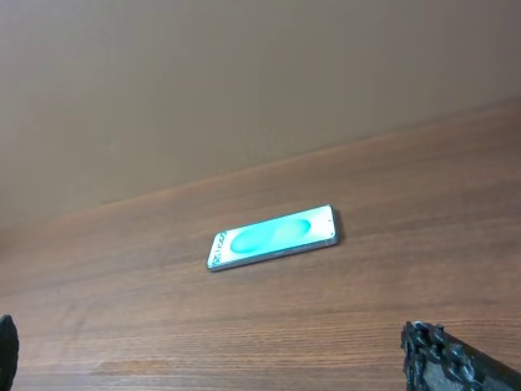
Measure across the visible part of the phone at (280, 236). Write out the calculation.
Real size ≈ 14.6 cm
Edges: (208, 255), (335, 223)
Apparent size = √((335 - 208)² + (255 - 223)²) = 131 px
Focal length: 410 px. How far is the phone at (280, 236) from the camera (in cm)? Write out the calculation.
Depth = focal length · real size / apparent size = 410 · 14.6 / 131 = 45.7 cm
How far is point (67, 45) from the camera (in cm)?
63.5
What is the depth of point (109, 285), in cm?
51.2
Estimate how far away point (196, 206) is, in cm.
61.2
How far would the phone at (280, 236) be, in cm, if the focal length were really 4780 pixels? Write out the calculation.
Depth = focal length · real size / apparent size = 4780 · 14.6 / 131 = 532.7 cm
